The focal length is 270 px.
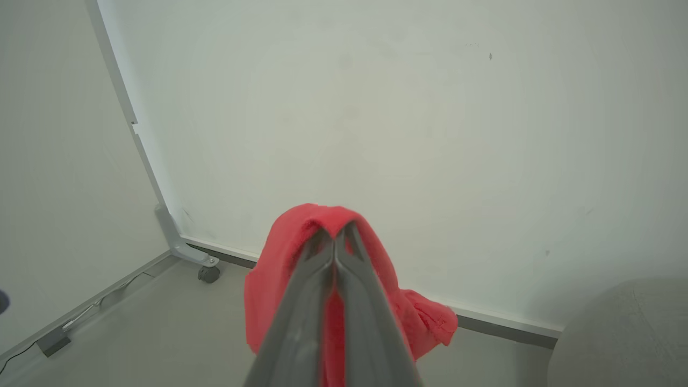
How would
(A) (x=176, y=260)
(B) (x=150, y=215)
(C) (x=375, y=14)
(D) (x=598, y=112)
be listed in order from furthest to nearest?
(A) (x=176, y=260), (B) (x=150, y=215), (C) (x=375, y=14), (D) (x=598, y=112)

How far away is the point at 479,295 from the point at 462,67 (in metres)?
0.456

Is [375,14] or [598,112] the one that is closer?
[598,112]

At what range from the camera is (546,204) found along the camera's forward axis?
0.436 m

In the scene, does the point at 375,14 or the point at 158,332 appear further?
the point at 158,332

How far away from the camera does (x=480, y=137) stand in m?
0.435

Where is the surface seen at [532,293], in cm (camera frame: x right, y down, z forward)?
(38.2, 16.3, 51.3)

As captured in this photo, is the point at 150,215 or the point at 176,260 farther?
the point at 176,260

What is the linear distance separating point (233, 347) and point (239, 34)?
0.715 m

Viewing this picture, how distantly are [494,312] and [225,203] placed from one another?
2.535 feet

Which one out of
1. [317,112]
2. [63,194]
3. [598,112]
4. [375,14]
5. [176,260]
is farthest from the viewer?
[176,260]

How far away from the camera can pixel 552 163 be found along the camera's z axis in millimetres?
406

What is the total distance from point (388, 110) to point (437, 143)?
0.107m

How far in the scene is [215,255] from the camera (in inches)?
36.37

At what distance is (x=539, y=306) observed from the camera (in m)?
0.520

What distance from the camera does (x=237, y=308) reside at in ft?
2.417

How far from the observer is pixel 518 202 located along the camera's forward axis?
453mm

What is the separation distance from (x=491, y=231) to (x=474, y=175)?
0.387 feet

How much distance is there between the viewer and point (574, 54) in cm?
33.8

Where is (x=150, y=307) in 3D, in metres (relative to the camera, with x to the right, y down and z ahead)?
(-0.584, 0.285, 0.764)

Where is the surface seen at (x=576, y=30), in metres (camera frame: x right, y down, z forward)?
(0.311, -0.243, 0.326)

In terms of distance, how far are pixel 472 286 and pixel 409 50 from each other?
482 millimetres

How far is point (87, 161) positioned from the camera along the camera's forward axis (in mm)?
659
